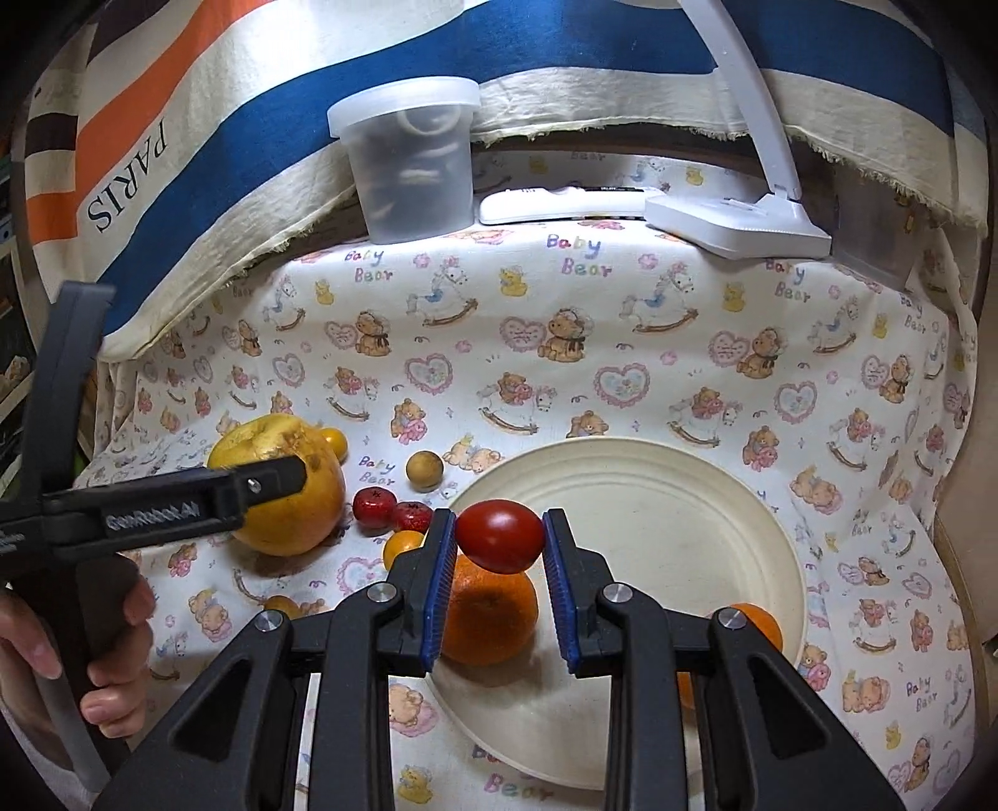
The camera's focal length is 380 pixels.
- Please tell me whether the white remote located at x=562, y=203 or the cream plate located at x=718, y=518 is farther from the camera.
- the white remote
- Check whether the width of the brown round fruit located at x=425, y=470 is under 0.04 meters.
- yes
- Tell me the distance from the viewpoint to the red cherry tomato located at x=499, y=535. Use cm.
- around 10.7 centimeters
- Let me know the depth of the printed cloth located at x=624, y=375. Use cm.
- around 23.6 centimeters
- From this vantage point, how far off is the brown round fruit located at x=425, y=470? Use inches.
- around 9.5 inches
